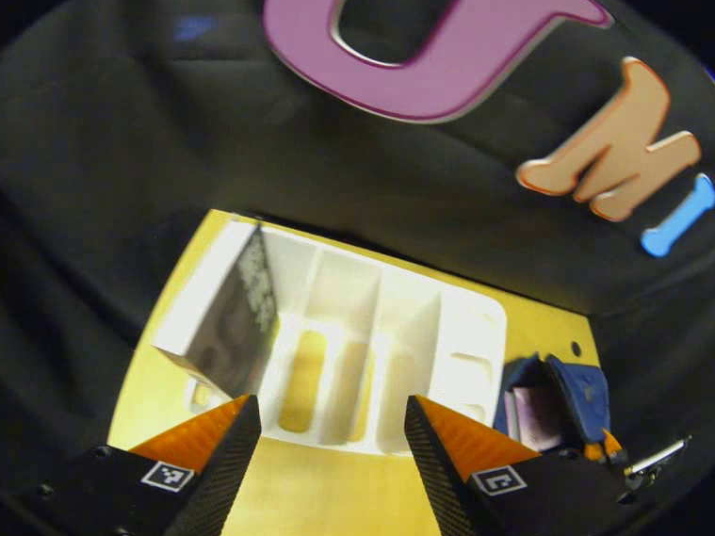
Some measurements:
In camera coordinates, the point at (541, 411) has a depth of 457 mm.
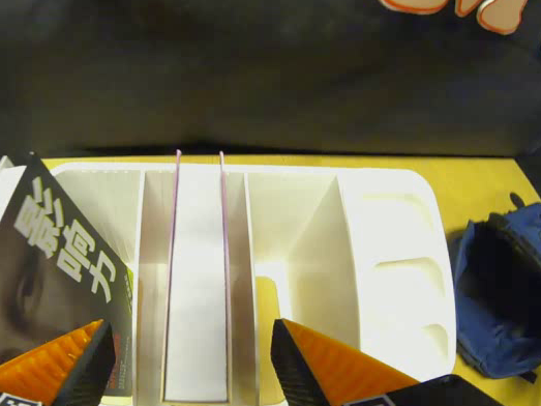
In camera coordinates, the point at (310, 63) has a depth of 344 mm.
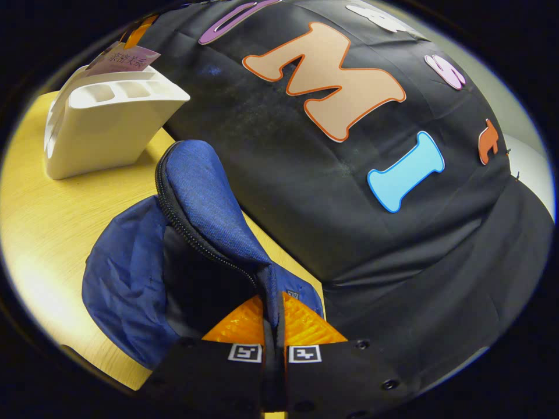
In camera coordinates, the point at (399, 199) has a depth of 463 mm.
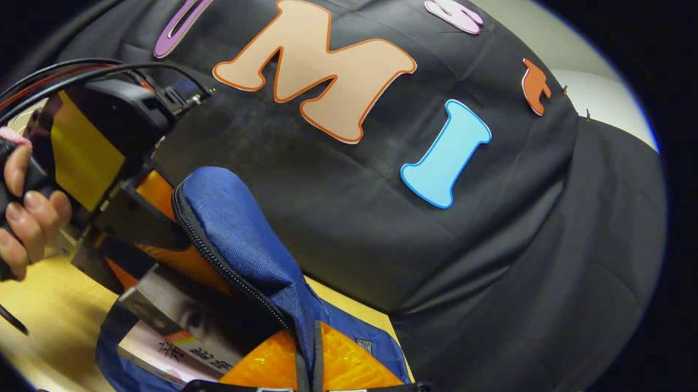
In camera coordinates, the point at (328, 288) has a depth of 525 mm.
